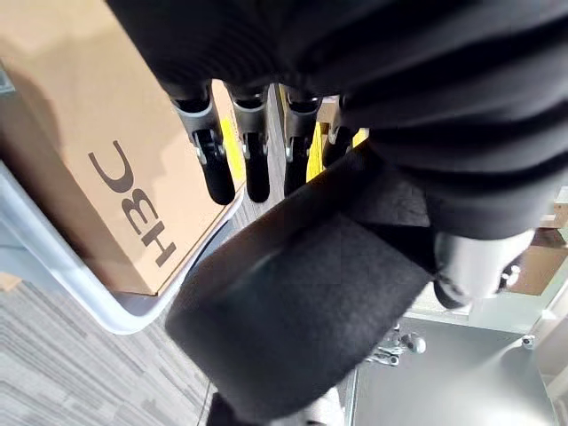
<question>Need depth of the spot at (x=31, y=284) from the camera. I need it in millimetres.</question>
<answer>Somewhere near 685 mm.</answer>
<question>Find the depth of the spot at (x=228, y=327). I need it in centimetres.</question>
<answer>It's about 11.0 cm away.</answer>
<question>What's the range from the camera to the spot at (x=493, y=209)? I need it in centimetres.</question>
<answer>The camera is 6.5 cm from the spot at (x=493, y=209).</answer>
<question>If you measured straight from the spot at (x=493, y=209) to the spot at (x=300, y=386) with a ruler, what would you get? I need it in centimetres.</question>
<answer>About 9.1 cm, straight-line.</answer>
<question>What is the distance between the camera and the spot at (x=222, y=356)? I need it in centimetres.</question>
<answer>Its depth is about 11.6 cm.</answer>
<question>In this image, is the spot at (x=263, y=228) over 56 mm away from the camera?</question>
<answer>Yep.</answer>
